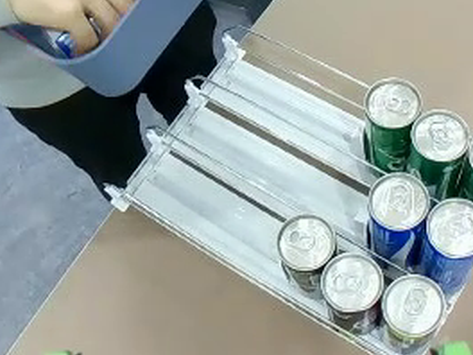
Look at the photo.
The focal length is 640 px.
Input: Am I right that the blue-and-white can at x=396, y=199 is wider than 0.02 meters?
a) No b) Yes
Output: b)
